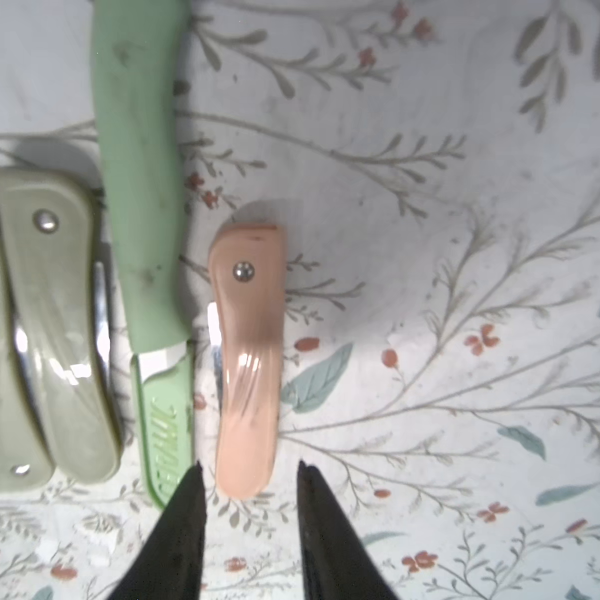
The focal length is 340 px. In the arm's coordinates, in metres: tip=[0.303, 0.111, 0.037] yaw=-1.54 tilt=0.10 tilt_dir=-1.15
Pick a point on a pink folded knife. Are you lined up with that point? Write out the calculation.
Pink folded knife: pixel (248, 353)
Spot straight below the gripper: (255, 430)
Offset right in the image ≈ -0.002 m
Offset up in the image ≈ 0.028 m
Image right, in the arm's axes = (cos(yaw), sin(yaw)) = (cos(-1.54), sin(-1.54)) = (0.031, -1.000)
Image up, in the arm's axes = (-sin(yaw), cos(yaw)) = (1.000, 0.031)
Move = offset right × image right + offset up × image up = -0.002 × (0.031, -1.000) + 0.028 × (1.000, 0.031) = (0.028, 0.003) m
Target = tip + move = (0.303, 0.111) + (0.028, 0.003) = (0.331, 0.114) m
Distance to move = √(0.028² + 0.003²) = 0.028 m
Lined up (within 0.02 m)? 0.028 ≥ 0.02, so no
